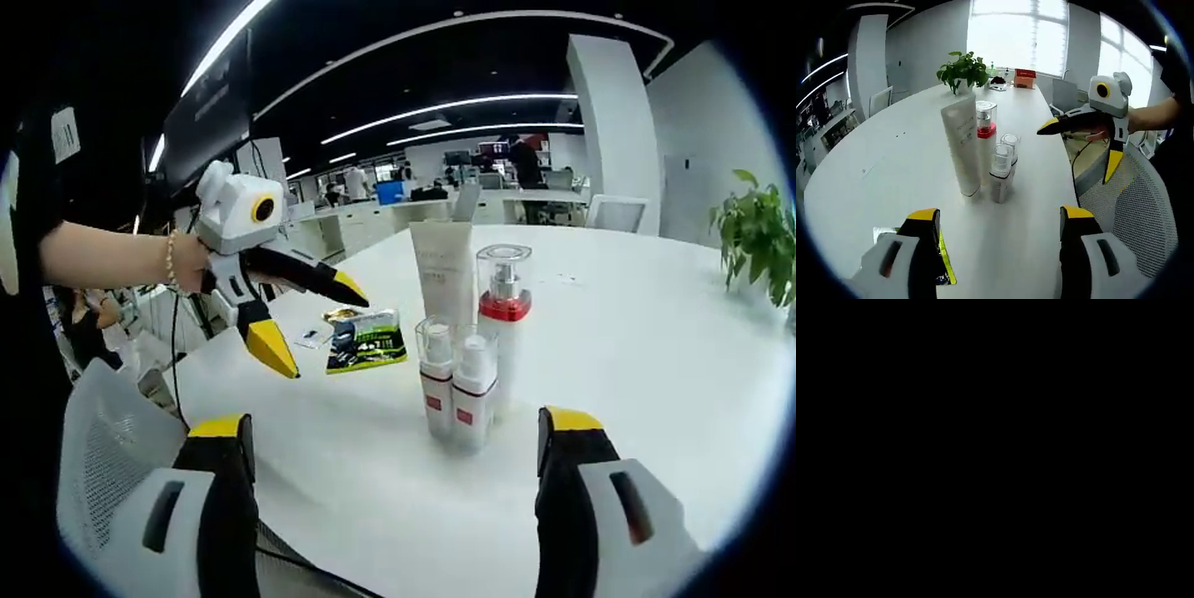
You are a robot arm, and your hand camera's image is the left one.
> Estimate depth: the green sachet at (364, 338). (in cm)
41.7 cm.
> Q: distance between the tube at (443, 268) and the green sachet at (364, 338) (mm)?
239 mm.
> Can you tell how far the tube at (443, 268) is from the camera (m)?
0.213 m.
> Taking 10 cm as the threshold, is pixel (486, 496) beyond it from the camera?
Yep.
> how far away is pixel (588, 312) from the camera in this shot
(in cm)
35.5 cm.
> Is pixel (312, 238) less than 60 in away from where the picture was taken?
Nope.
